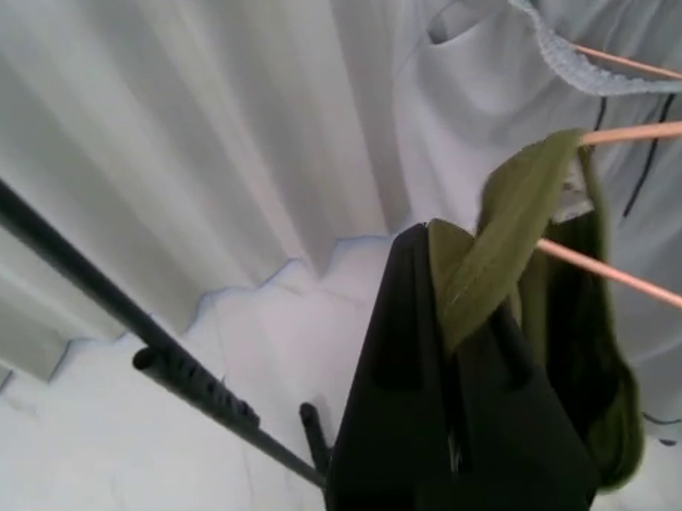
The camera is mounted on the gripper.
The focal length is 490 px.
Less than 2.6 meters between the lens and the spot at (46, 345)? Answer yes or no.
yes
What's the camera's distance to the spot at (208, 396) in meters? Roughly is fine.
Approximately 0.6 meters.
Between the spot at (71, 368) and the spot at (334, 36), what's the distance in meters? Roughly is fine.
That's roughly 1.2 meters.
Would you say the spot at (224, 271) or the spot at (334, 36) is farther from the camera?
The spot at (224, 271) is farther.
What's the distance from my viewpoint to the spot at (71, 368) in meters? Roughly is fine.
Roughly 1.5 meters.
